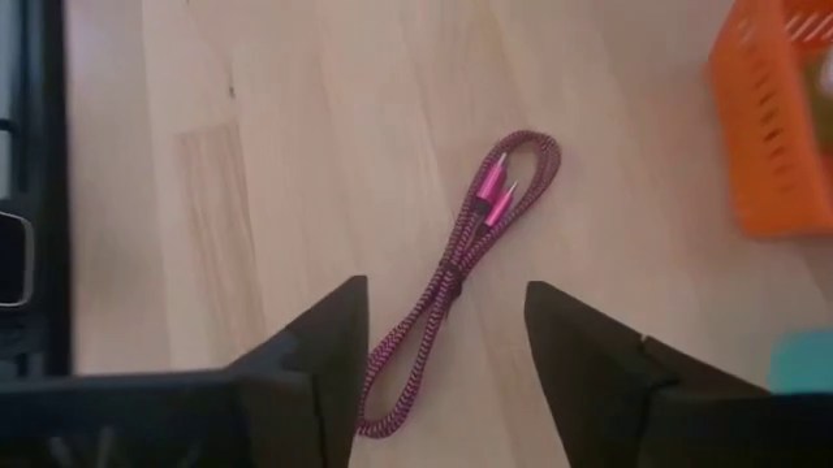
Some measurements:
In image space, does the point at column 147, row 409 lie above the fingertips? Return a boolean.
False.
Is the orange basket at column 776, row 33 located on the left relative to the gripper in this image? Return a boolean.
False
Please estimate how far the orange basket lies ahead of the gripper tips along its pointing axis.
That'd be 2.8in.
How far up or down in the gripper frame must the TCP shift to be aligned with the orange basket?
You need 2.7in up.
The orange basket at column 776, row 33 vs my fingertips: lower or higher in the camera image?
In the camera image, the orange basket at column 776, row 33 appears higher than the fingertips.
